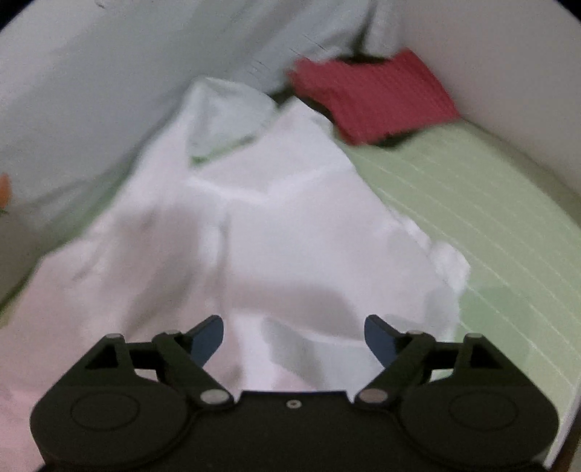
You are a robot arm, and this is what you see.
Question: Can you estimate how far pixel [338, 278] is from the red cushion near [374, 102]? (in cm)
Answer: 29.5 centimeters.

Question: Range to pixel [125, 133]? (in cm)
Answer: 26.8 centimeters.

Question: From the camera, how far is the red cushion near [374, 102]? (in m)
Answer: 0.361 meters.

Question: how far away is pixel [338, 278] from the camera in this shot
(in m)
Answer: 0.243 meters.

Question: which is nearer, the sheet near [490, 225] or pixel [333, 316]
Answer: Pixel [333, 316].

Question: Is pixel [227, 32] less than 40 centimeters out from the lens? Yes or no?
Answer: Yes.

